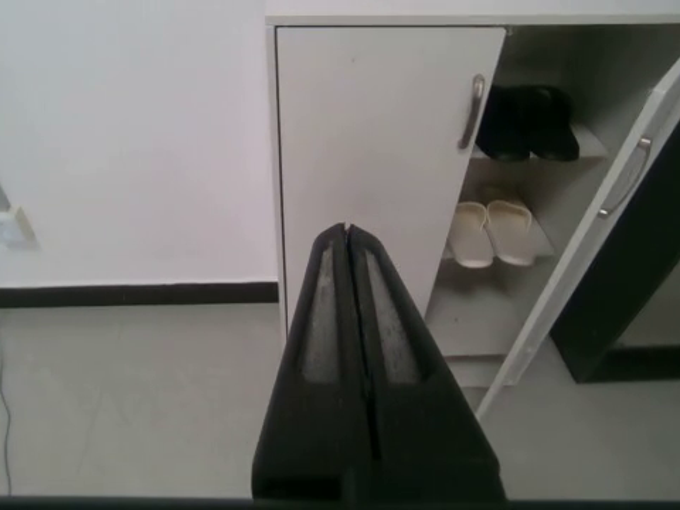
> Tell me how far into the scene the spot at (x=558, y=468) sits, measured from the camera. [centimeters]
90.3 centimeters
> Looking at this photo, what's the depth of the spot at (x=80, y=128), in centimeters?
76.5 centimeters
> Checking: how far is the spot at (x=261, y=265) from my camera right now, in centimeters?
102.9 centimeters
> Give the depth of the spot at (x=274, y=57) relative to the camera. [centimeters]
44.7 centimeters
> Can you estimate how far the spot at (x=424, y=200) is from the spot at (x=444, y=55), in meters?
0.183 meters
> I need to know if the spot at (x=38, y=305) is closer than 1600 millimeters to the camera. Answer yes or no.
yes
